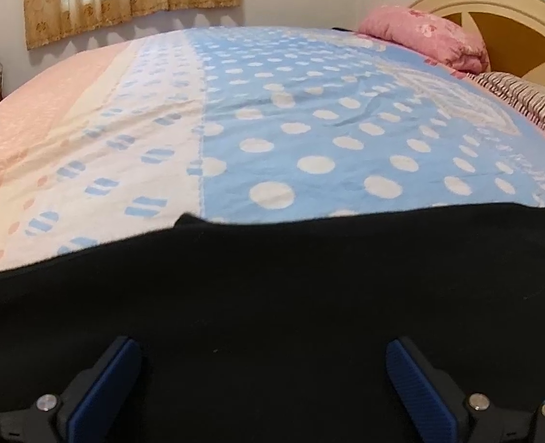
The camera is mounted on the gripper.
measured depth of the spot at (215, 113) ... 31.0 centimetres
estimated depth of the spot at (342, 392) ... 9.8 centimetres
the spot at (380, 306) z distance from camera ... 12.9 centimetres
straight-line distance the spot at (380, 306) to the spot at (486, 378) ... 7.0 centimetres
depth at the spot at (290, 2) ... 179.1 centimetres
the spot at (256, 396) depth from viewpoint ... 9.6 centimetres
